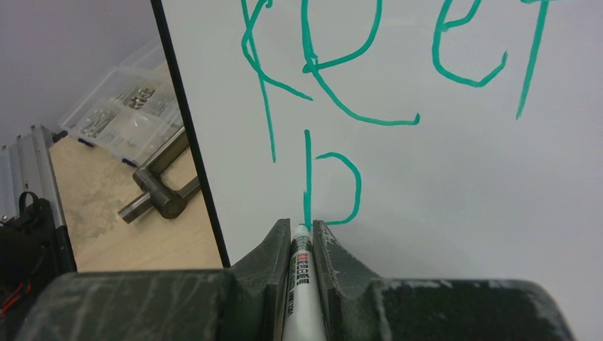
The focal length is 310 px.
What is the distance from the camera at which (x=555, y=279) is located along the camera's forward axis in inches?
6.14

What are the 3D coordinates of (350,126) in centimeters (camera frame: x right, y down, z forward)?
(2.1, -2.3, 14.8)

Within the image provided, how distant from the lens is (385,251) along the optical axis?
171 mm

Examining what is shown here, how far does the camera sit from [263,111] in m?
0.15

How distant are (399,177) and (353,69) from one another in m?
0.06

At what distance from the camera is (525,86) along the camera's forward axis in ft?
0.42

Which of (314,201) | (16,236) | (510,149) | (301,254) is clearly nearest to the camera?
(301,254)

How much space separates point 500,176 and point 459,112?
0.04 meters

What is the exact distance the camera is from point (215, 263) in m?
0.32

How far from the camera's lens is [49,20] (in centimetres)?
48.0

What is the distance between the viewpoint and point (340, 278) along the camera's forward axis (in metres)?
0.08

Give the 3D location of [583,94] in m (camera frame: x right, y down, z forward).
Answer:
(0.112, -0.033, 0.124)

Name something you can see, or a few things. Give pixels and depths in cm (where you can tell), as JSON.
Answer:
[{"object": "white marker", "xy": [299, 284], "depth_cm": 9.2}, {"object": "clear parts box", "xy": [121, 106]}, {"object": "board", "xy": [462, 177], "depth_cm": 14.7}]

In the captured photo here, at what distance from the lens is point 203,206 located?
36.3cm

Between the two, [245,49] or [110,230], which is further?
[110,230]

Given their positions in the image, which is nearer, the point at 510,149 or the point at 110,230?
the point at 510,149

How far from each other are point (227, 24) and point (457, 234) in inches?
5.99

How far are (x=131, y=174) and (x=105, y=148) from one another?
0.09 m
